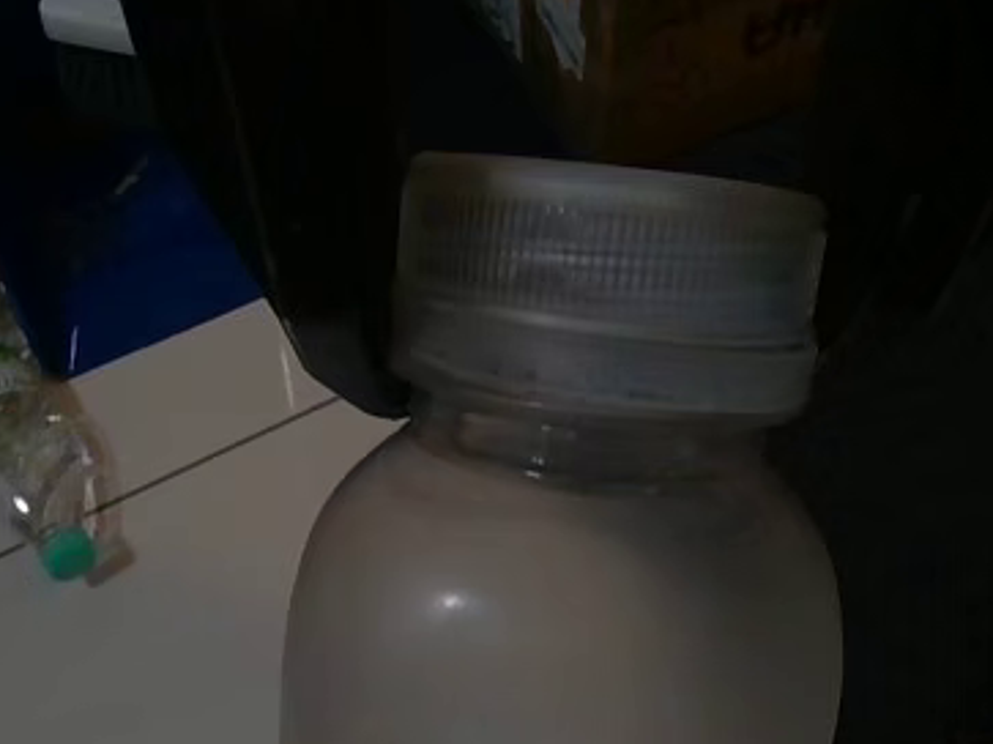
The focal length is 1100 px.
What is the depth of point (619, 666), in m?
0.090
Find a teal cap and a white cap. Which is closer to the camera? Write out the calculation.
Teal cap: pixel (69, 553), depth ≈ 55.0 cm
White cap: pixel (586, 288), depth ≈ 7.6 cm
Compare the depths: 7.6 < 55.0
Closer to the camera: white cap
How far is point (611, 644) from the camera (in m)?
0.089
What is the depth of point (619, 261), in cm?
7.5
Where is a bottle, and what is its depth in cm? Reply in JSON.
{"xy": [15, 444], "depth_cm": 58.2}
